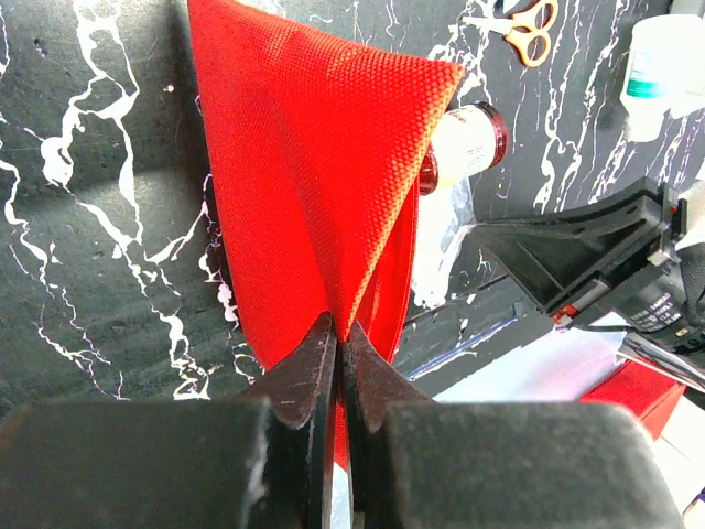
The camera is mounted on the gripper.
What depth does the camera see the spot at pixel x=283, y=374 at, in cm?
The spot at pixel x=283, y=374 sits about 9.1 cm away.
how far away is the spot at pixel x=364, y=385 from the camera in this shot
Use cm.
Estimated at 8.4 cm.
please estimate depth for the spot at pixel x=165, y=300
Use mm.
Depth: 240 mm.
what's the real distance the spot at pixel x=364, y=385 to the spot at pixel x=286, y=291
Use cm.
Around 8.9 cm.
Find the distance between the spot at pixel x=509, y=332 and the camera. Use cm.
Its depth is about 49.6 cm.
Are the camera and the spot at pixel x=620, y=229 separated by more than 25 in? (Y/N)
N
